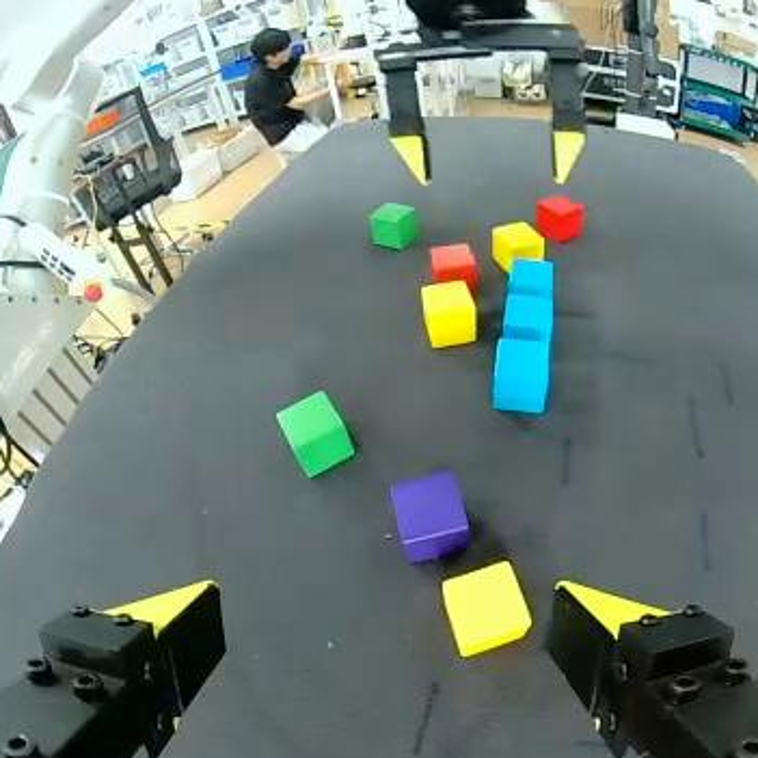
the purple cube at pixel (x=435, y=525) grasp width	3 cm
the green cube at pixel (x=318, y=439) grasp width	3 cm
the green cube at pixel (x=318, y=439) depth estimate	24 cm
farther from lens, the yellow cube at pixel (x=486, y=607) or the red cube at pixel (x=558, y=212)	the red cube
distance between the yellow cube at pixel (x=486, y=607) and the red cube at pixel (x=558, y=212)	32 cm
